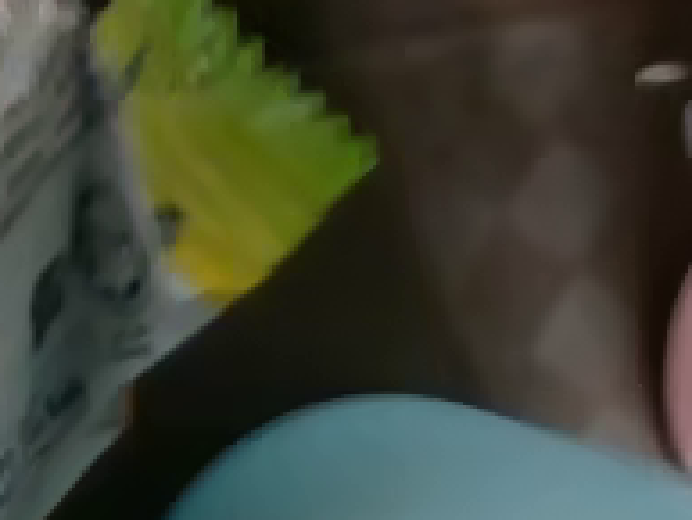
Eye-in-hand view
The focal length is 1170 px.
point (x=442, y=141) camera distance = 14.8 centimeters
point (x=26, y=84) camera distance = 10.0 centimeters
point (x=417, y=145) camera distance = 14.7 centimeters
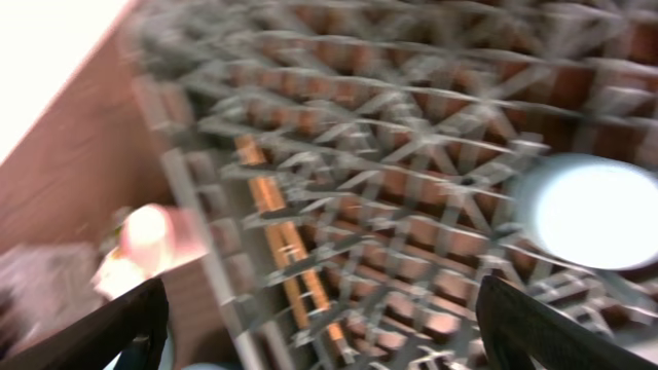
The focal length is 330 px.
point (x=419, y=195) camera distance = 30.8 centimeters
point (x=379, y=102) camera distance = 32.0 centimeters
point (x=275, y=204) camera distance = 36.8 centimeters
